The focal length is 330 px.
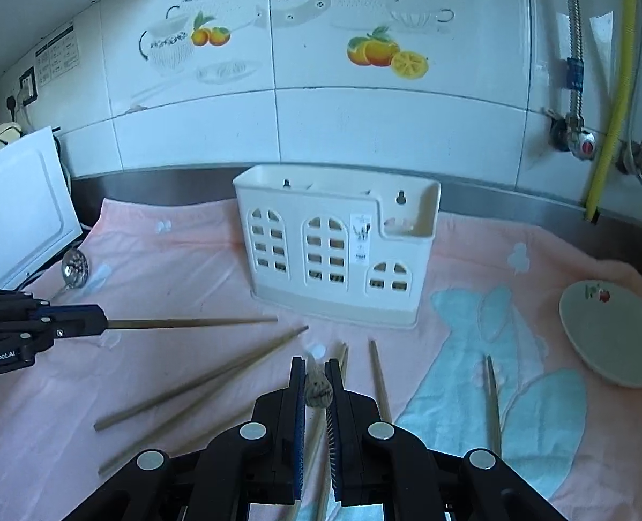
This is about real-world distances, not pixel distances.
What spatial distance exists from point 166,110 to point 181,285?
0.946ft

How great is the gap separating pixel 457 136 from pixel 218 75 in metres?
0.336

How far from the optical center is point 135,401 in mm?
253

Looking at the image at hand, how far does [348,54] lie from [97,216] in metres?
0.582

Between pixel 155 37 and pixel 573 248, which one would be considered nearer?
pixel 573 248

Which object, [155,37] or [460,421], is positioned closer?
[460,421]

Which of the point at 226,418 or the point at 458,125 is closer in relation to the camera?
the point at 226,418

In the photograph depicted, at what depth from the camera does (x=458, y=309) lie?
14.02 inches

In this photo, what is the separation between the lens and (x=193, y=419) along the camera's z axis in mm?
243

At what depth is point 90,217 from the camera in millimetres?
590

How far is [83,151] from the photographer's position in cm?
53.3

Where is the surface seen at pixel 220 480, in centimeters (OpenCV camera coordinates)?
(-2.2, 4.7, 5.7)

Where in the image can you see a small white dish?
(617, 333)

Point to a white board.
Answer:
(10, 220)

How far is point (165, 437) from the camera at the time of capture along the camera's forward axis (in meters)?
0.225

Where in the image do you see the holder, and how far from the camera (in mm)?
(337, 237), 297 mm

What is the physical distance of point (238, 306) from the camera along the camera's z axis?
0.369 metres

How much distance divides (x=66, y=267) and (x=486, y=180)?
0.631m

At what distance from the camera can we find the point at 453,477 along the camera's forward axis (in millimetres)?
63

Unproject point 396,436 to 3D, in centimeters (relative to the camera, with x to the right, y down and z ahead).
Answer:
(2.0, 4.4, 7.4)
